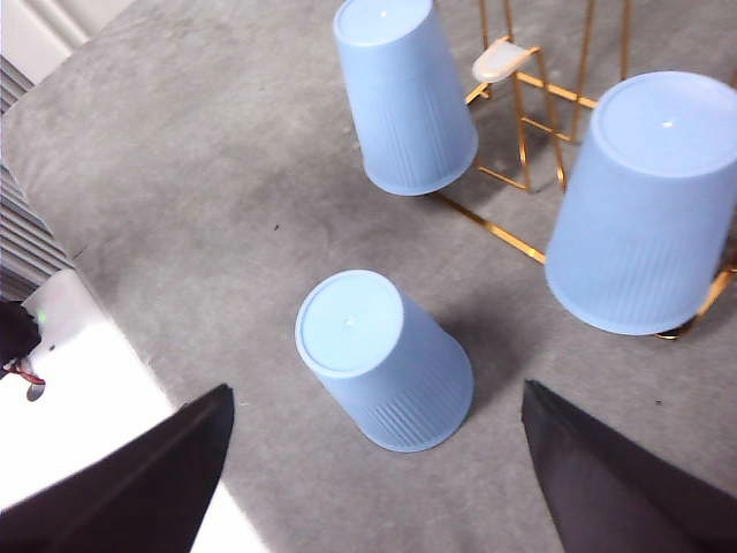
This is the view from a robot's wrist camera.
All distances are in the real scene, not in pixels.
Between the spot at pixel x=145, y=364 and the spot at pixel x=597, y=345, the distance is 33.2 centimetres.
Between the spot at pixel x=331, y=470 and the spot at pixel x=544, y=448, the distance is 24.3 centimetres.
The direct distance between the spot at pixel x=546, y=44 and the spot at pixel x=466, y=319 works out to 25.3 centimetres.
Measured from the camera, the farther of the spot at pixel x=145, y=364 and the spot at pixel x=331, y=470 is the spot at pixel x=145, y=364.
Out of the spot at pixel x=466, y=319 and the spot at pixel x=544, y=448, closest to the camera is the spot at pixel x=544, y=448.
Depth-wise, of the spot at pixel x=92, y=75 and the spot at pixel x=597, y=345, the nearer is the spot at pixel x=597, y=345.
